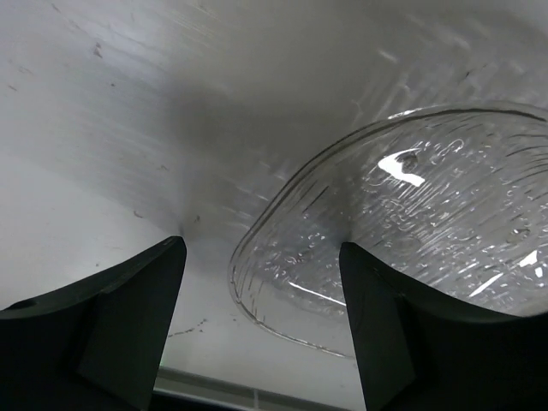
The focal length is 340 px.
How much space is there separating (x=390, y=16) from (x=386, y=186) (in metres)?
0.059

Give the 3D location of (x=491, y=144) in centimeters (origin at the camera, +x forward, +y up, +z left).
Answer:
(11.3, 2.2, -7.4)

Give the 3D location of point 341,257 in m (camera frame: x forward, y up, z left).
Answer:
(0.147, -0.021, -0.029)

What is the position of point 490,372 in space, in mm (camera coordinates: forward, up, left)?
(52, -26, -34)

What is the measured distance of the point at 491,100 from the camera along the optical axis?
0.336 feet

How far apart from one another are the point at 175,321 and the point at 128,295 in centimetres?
12.4

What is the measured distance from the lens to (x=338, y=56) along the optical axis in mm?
96

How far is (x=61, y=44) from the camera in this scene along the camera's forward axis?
98 millimetres

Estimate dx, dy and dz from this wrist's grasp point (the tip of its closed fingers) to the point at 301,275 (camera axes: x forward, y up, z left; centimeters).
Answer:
(1.9, -1.7, -2.0)

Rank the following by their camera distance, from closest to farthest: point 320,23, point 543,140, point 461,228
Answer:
1. point 320,23
2. point 543,140
3. point 461,228

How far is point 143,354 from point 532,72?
146 millimetres

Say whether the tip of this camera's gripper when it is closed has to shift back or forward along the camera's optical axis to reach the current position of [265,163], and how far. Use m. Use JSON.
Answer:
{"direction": "back", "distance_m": 0.027}

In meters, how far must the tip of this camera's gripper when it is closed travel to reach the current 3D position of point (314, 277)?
0.037

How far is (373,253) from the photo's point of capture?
0.153 m

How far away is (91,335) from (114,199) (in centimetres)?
7.5

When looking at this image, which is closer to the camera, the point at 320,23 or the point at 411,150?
the point at 320,23

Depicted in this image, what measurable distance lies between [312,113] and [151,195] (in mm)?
73

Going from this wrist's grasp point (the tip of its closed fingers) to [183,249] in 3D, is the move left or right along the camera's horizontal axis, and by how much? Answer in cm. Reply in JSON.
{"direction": "left", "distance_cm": 3.5}

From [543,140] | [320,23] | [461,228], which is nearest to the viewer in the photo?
[320,23]

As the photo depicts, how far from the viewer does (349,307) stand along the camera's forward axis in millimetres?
131

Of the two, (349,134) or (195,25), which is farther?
(349,134)

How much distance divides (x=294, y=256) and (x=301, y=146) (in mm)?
60

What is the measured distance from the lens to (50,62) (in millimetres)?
101

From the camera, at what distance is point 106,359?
8.4 cm

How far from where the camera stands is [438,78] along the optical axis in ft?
0.323

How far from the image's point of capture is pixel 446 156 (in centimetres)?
11.7

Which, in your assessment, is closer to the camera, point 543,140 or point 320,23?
point 320,23
